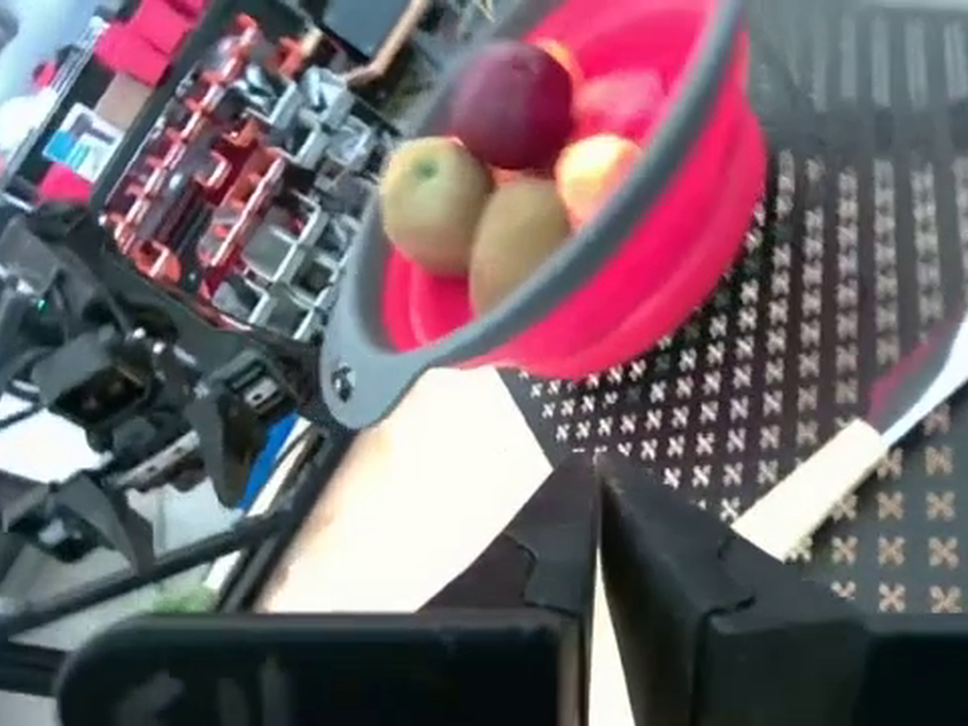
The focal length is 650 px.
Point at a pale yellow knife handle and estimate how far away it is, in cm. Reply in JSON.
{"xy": [791, 513], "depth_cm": 17.3}
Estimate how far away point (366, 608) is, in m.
0.57
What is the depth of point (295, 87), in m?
2.08
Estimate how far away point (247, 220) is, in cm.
218.2
